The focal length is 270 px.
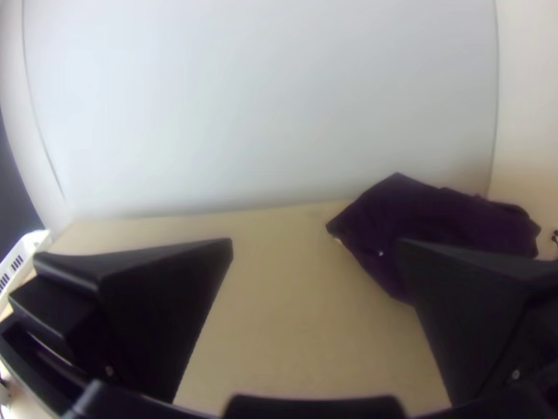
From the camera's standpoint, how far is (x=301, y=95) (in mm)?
609

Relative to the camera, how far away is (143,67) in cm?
56.5

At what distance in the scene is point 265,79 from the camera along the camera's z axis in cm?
58.9

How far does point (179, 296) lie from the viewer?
0.075 meters

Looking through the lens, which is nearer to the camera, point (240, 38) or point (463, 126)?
point (240, 38)

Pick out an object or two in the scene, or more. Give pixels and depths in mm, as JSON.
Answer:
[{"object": "dark cloth", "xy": [440, 221], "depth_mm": 314}]

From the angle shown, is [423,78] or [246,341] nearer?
[246,341]

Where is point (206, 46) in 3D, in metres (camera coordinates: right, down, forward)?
(-0.190, -0.384, 0.541)

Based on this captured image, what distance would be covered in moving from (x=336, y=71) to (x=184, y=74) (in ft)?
1.255

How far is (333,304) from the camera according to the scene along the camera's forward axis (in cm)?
36.6

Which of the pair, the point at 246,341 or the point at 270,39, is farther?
the point at 270,39

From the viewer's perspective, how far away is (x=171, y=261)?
7.3 cm

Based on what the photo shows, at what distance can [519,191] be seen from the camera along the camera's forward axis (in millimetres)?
562

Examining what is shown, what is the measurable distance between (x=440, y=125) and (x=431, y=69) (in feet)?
0.547

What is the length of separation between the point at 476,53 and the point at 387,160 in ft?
1.378

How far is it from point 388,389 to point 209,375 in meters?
0.224

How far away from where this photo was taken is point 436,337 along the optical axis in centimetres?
7.1

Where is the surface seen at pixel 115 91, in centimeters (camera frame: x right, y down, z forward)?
(-48.3, -31.0, 60.1)
